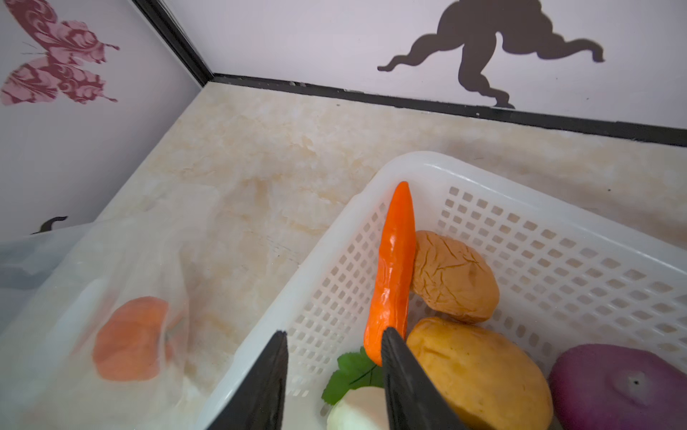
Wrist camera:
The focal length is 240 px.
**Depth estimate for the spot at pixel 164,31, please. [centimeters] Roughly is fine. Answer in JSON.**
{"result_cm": 50}

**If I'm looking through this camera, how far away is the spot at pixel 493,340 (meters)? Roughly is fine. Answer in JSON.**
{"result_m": 0.17}

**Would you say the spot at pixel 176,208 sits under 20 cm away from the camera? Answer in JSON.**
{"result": false}

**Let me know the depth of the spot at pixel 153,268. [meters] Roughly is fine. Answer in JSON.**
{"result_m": 0.36}

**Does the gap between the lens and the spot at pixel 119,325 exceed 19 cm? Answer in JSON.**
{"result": true}

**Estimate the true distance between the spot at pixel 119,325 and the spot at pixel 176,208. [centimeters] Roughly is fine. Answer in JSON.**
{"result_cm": 19}

